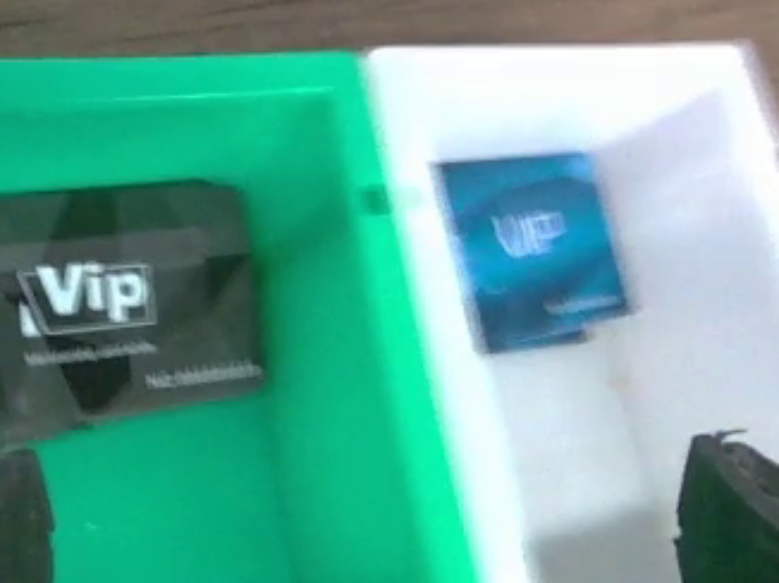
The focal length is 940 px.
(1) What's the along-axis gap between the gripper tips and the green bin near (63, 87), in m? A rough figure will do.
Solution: 0.10 metres
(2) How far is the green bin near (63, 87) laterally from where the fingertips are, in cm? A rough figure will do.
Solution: left: 6 centimetres
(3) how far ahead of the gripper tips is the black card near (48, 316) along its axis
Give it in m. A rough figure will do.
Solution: 0.11 metres
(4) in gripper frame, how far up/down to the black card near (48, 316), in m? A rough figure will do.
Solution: down: 0.05 metres
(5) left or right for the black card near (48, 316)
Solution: left
